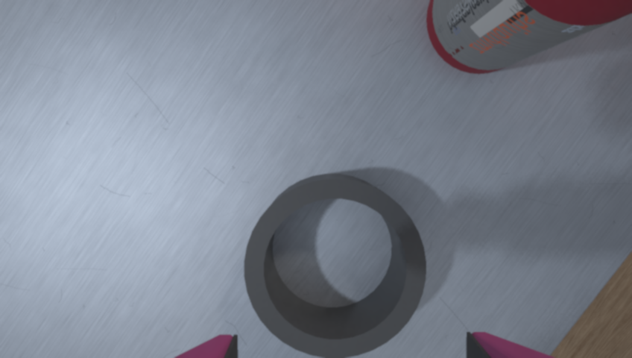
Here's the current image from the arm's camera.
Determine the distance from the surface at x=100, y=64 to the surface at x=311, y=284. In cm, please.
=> 19.1 cm
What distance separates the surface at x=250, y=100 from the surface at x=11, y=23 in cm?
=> 15.5 cm
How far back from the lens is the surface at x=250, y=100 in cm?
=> 27.7 cm
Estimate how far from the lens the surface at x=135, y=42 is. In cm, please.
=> 27.5 cm
